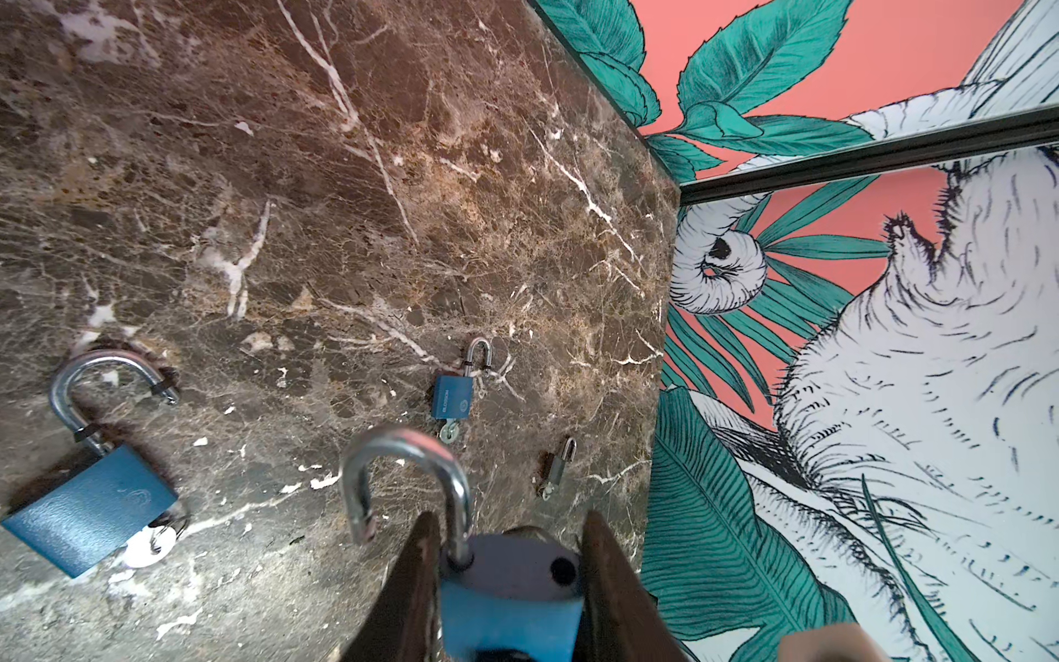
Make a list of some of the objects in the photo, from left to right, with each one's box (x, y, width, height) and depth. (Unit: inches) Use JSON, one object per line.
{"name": "small metal padlock", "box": [2, 350, 177, 227], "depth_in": 6.9}
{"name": "small metal padlock", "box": [431, 337, 61, 107], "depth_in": 12.8}
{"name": "small metal padlock", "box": [540, 436, 36, 64], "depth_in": 17.3}

